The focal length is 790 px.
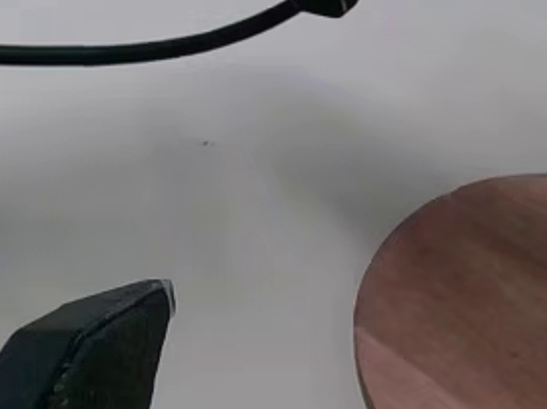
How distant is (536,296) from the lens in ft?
0.808

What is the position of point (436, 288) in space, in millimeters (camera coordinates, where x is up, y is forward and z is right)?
(-27, 252, 53)

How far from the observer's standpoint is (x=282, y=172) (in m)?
0.315

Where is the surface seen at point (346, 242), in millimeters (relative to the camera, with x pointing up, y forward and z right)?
(-14, 288, 27)

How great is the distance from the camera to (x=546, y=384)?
0.223 metres

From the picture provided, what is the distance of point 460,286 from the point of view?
252 mm

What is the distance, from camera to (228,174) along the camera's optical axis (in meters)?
0.317

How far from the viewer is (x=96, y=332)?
0.264 feet

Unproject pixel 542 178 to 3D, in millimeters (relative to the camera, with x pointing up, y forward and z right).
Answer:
(10, 285, 100)

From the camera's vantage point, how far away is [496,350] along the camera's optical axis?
23.4cm

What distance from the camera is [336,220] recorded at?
0.295 m

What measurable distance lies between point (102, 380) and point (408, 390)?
0.162 meters

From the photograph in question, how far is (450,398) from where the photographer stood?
0.224 metres

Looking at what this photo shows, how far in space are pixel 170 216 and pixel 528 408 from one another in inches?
5.98
